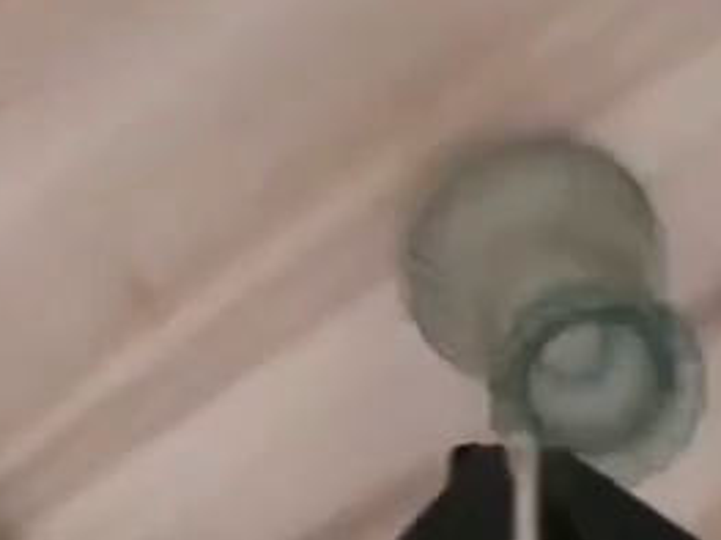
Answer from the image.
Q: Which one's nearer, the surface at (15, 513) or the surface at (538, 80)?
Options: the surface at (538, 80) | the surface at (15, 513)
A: the surface at (538, 80)
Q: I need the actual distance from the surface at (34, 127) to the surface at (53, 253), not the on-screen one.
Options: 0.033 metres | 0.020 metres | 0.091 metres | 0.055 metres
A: 0.033 metres
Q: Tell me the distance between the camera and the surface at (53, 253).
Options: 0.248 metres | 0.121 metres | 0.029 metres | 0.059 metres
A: 0.248 metres
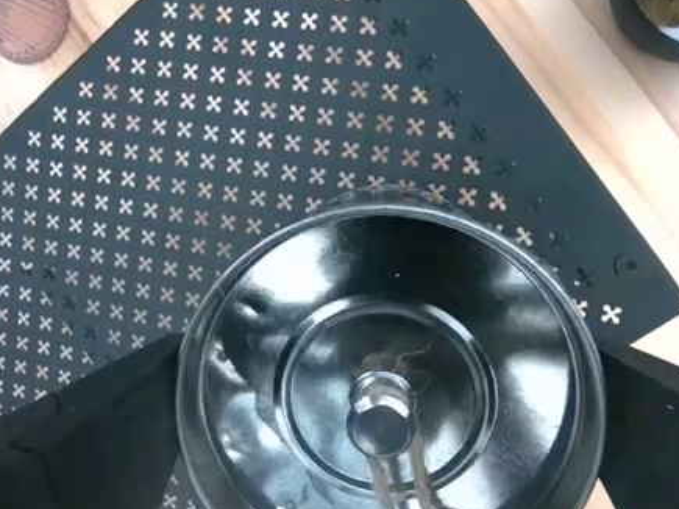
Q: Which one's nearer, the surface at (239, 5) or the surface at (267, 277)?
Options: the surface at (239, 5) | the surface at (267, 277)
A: the surface at (267, 277)
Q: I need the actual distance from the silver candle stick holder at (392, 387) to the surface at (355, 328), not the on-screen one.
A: 0.013 metres.
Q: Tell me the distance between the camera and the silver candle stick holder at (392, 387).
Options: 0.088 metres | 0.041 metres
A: 0.088 metres
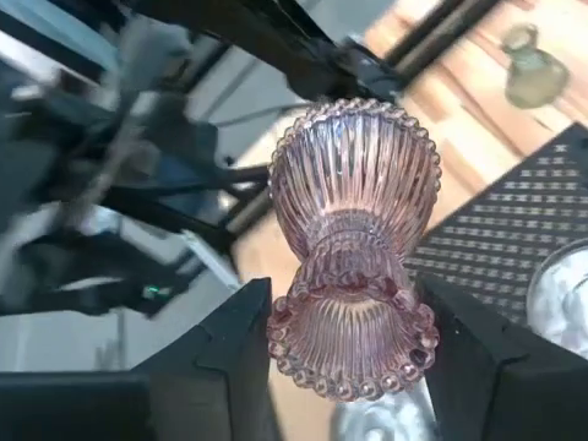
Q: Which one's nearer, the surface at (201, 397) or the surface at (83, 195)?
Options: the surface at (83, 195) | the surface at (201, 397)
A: the surface at (201, 397)
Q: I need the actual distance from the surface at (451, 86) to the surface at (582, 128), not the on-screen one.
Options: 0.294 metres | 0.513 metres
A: 0.294 metres
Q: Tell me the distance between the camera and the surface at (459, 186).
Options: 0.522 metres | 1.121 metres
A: 0.522 metres
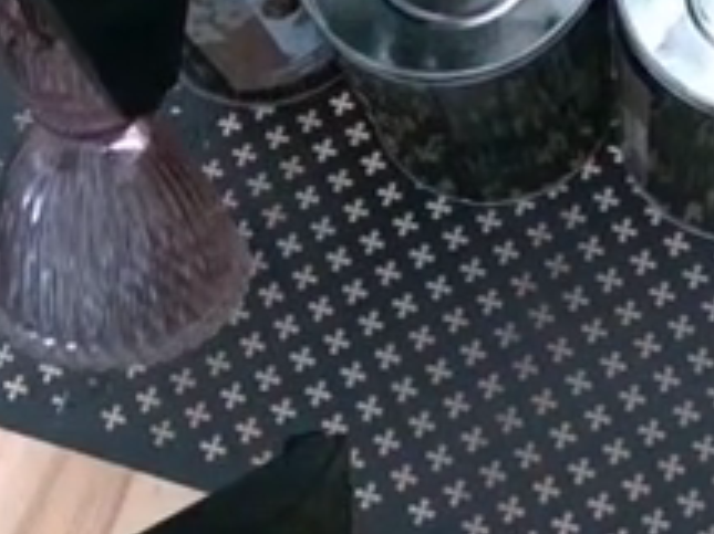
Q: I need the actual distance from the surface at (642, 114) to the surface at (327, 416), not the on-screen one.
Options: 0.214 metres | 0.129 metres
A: 0.129 metres
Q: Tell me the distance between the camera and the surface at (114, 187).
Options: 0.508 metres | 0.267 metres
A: 0.267 metres
